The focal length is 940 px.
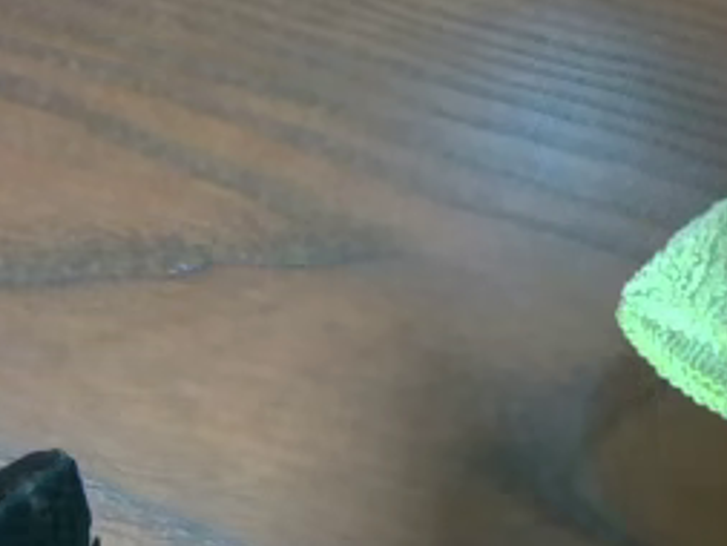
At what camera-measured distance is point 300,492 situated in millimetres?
178

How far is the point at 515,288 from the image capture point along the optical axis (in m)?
0.188

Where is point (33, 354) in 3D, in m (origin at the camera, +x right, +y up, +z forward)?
(-0.060, -0.015, 0.190)

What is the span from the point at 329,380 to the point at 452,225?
0.131 feet

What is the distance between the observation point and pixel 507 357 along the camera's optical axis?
0.184m

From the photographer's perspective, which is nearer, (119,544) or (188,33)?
(119,544)

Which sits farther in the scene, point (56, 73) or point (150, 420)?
point (56, 73)

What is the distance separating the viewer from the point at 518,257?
0.190 meters

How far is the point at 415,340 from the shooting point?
18.6cm

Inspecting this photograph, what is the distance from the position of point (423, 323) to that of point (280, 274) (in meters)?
0.030

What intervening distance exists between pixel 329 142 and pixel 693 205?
80 millimetres

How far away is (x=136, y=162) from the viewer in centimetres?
20.2

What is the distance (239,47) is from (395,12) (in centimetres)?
3.6

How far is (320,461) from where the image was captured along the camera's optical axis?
0.588 ft

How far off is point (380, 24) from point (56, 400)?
4.03 inches

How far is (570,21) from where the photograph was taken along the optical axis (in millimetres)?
210

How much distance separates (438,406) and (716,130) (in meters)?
0.087

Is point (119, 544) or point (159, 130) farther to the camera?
point (159, 130)

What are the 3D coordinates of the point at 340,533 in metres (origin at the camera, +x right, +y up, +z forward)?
(-0.003, -0.046, 0.175)

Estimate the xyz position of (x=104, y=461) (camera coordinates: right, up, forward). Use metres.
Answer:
(-0.045, -0.033, 0.182)

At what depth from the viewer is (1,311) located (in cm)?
19.3
